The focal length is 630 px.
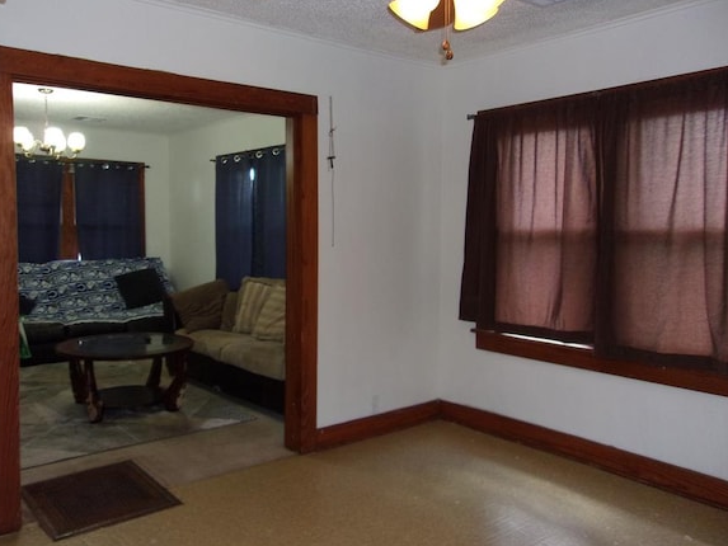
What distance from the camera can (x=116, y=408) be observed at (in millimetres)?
4324

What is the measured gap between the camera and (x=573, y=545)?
2703 mm

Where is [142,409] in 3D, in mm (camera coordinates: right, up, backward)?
(-1605, -991, -4565)

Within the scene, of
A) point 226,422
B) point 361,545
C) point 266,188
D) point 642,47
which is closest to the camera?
point 361,545

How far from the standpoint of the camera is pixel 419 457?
146 inches

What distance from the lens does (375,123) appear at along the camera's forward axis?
13.0ft

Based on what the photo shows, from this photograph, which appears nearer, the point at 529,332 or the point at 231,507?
the point at 231,507

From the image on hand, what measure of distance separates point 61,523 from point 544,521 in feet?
7.15

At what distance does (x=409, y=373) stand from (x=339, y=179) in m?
1.40

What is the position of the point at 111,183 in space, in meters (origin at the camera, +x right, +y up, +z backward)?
(-2.83, 1.00, -6.99)

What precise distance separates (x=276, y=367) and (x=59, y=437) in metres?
1.43

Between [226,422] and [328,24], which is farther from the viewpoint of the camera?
[226,422]

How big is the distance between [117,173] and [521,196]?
497 cm

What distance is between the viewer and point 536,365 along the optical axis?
3.86 metres

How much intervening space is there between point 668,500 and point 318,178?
98.3 inches

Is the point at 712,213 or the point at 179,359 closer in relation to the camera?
the point at 712,213

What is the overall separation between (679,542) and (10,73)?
11.4 feet

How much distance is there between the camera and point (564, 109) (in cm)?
355

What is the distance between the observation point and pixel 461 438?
13.2 feet

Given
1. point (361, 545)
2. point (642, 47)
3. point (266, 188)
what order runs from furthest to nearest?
point (266, 188)
point (642, 47)
point (361, 545)

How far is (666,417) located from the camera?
3277 mm

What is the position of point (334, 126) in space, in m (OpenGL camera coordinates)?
(-0.18, 0.88, -3.76)

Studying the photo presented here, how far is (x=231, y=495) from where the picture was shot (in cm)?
315
